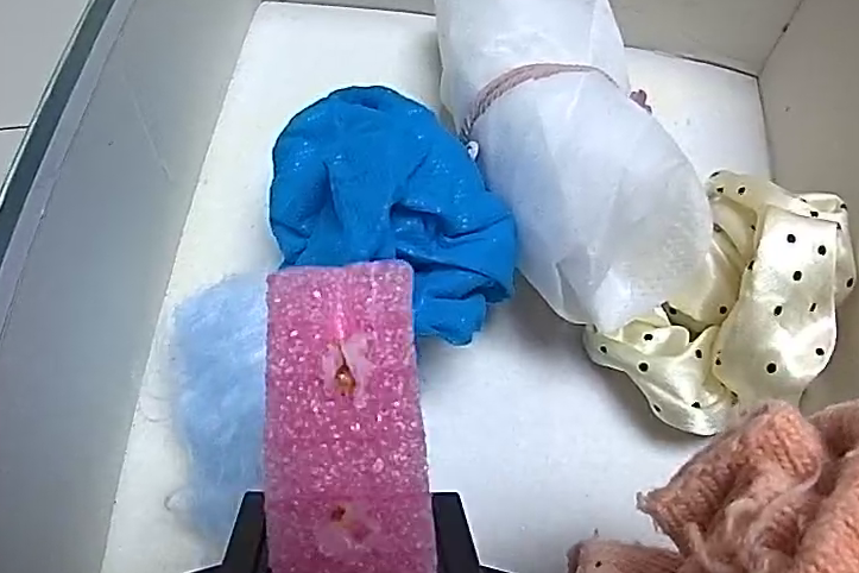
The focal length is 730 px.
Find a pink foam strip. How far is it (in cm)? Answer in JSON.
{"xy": [347, 466], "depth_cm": 8.4}
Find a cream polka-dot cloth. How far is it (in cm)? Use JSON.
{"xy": [749, 323], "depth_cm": 15.6}
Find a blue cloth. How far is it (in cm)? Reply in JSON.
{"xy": [380, 216], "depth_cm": 14.8}
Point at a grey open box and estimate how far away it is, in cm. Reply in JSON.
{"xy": [62, 133], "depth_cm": 12.8}
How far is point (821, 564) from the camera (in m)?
0.066
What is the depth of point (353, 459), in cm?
8.4
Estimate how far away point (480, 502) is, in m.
0.187
